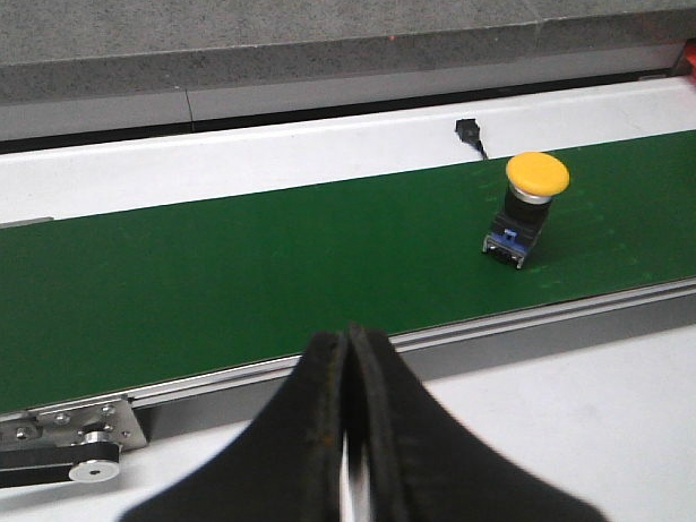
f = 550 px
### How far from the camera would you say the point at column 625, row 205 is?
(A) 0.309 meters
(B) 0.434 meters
(B)

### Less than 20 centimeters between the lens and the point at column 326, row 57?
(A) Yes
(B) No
(B)

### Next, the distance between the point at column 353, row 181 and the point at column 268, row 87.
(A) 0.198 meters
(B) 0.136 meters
(A)

